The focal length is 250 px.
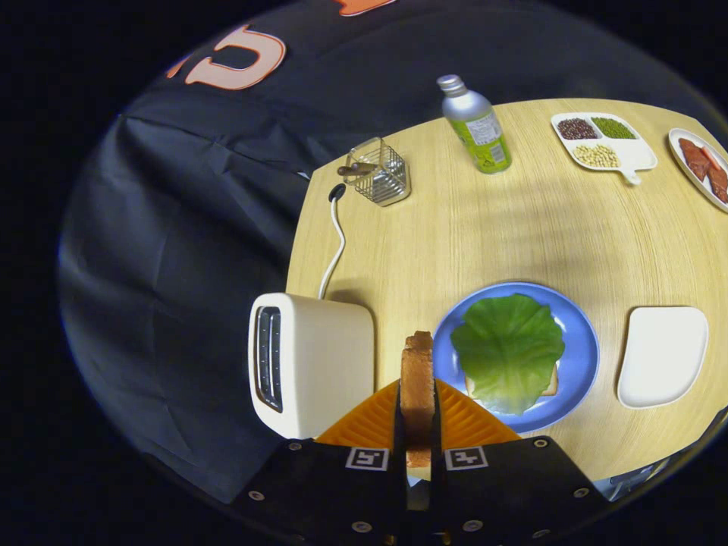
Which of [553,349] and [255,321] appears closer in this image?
[553,349]

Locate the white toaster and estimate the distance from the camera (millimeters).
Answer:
(312, 362), 273 millimeters

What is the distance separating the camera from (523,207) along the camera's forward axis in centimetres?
28.1

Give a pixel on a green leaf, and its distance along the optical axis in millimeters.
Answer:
(507,350), 229 millimeters

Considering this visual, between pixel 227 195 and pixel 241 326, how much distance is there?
0.524m

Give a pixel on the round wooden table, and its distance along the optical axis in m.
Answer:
(534, 227), 0.266 m

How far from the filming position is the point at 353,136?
2.333ft

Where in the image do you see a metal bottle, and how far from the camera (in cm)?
(476,133), 23.8 cm

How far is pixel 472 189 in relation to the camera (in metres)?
0.343

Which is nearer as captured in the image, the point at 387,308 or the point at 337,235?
the point at 387,308

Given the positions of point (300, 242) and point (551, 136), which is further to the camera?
point (300, 242)

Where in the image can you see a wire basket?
(379, 173)

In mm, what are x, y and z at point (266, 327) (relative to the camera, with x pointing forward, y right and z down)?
(335, -145, 86)

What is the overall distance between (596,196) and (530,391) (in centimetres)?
30.7

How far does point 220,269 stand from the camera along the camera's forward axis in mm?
745

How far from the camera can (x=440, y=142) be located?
0.415 metres

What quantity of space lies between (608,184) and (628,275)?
0.502 feet

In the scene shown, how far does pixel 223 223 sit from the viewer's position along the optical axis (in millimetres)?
784

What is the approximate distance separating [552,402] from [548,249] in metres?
0.221

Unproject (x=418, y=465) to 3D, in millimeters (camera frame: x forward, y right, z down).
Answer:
(91, 21, 117)

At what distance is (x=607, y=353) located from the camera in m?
0.166

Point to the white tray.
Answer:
(663,355)

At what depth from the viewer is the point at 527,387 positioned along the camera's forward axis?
203 millimetres
